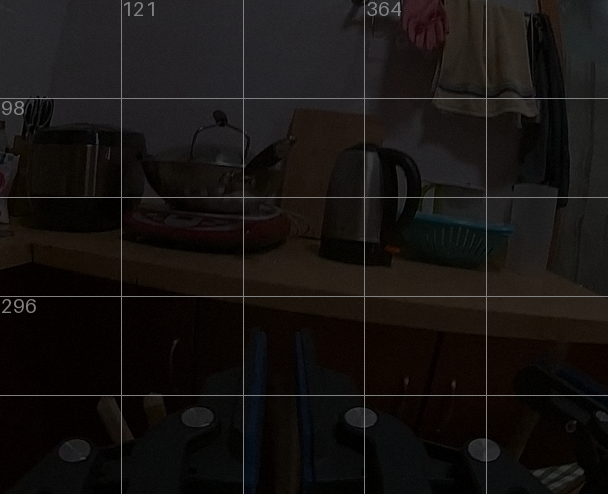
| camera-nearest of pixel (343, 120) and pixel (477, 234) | pixel (477, 234) |
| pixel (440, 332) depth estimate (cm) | 54.0 |
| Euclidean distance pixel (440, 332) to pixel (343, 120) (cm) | 69.2 |
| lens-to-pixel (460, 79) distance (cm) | 93.9 |
